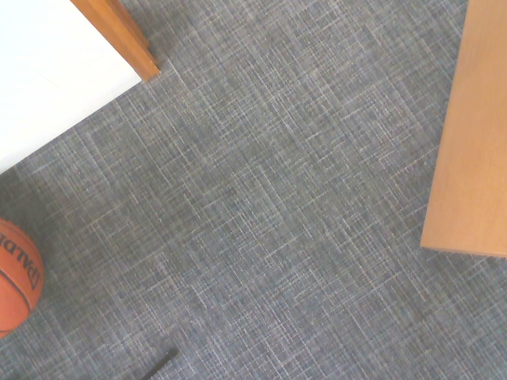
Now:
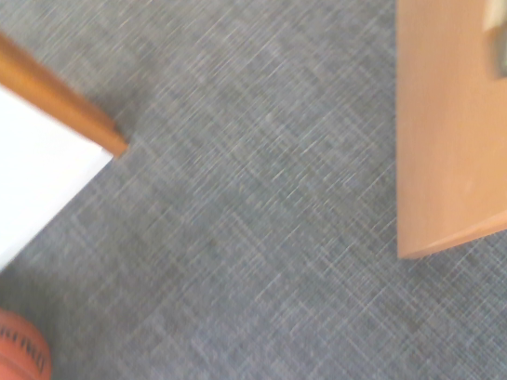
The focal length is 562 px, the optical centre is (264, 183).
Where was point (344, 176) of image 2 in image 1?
[382, 150]
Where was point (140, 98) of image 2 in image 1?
[182, 21]
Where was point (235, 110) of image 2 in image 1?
[282, 57]
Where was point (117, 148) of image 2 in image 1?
[148, 71]
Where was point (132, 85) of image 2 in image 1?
[176, 5]
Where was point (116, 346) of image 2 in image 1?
[112, 276]
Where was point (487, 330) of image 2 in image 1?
[491, 333]
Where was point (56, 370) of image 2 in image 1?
[44, 288]
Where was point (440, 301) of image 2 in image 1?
[451, 296]
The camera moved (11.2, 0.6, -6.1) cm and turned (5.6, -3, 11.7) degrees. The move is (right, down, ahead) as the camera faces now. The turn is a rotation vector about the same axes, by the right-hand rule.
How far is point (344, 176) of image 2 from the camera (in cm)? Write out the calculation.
In image 1: (382, 150)
Lens distortion: small
Without the rotation = (382, 150) rotated by (-5.6, 3, -11.7) degrees = (409, 178)
Parallax in x = 409 - 344 = 65 px
Pixels from centre = 409 - 264 = 145 px
Depth = (focal length × move right - pixels from centre × move ahead) / parallax = (562 × 11.2 - 145 × (-6.1)) / 65 = (6294.4 - (-884.5)) / 65 = 7178.9 / 65 = 110.4 cm
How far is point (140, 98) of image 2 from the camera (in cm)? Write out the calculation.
In image 1: (182, 21)
Lens distortion: small
Without the rotation = (182, 21) rotated by (-5.6, 3, -11.7) degrees = (188, 96)
Parallax in x = 188 - 140 = 48 px
Pixels from centre = 188 - 264 = -76 px
Depth = (focal length × move right - pixels from centre × move ahead) / parallax = (562 × 11.2 - (-76) × (-6.1)) / 48 = (6294.4 - 463.6) / 48 = 5830.8 / 48 = 121.5 cm
